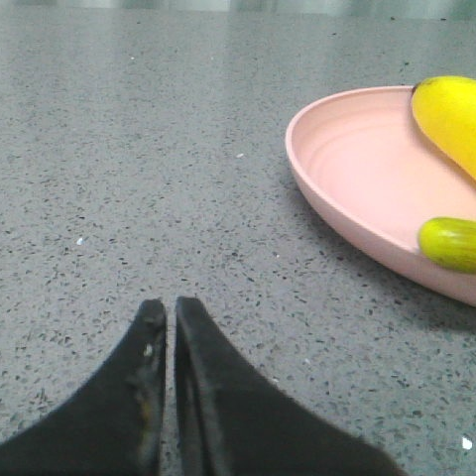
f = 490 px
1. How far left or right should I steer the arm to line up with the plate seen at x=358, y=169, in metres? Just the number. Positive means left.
-0.108
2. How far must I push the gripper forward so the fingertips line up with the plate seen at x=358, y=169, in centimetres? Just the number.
16.8
